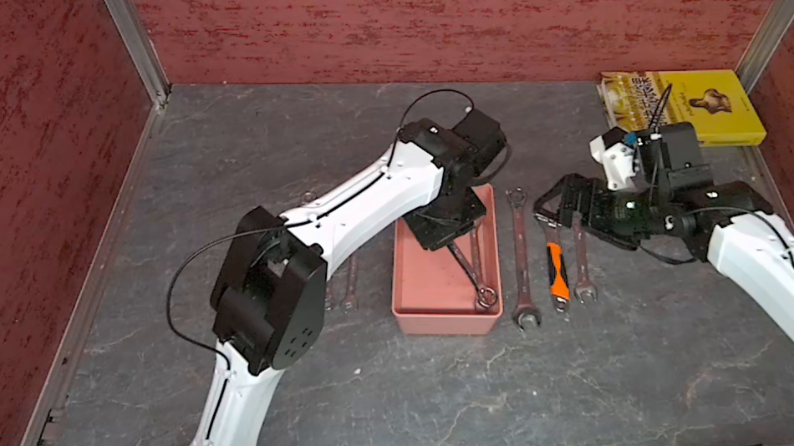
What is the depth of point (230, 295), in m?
0.556
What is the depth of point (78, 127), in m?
0.990
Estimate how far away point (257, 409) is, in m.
0.610
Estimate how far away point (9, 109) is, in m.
0.821
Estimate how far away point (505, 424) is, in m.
0.831
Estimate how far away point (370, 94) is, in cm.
123.1
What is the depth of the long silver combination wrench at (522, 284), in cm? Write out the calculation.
True span ≈ 15.3 cm
Endpoints: (514, 238), (529, 330)
Apparent span = sqrt((529 - 514)^2 + (330 - 238)^2) = 93 px
Focal length ≈ 600 px
Distance from the camera = focal length * true span / apparent span = 600 * 15.3 / 93 = 98.7 cm
